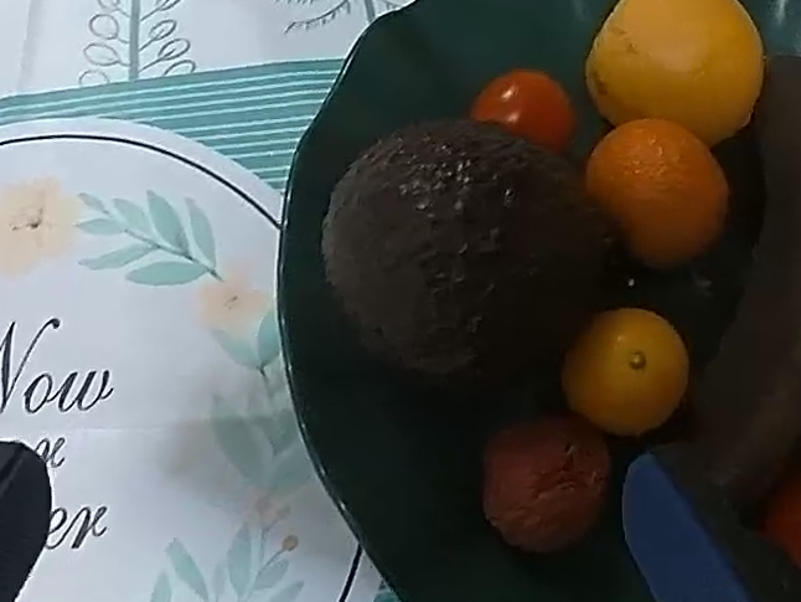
Q: In OpenGL-style texture coordinates with v = 0 at the bottom of the image, which has the greater v, the yellow fruit located at (680, 51) or the dark bumpy avocado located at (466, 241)?
A: the yellow fruit
Q: With the origin at the dark bumpy avocado and x increasing to the left in the image, is the yellow fruit located at (680, 51)'s x coordinate positive or negative?
A: negative
Q: If the dark bumpy avocado and the yellow fruit located at (680, 51) swapped places, which way would the yellow fruit located at (680, 51) have to move across the image, right or left?
A: left
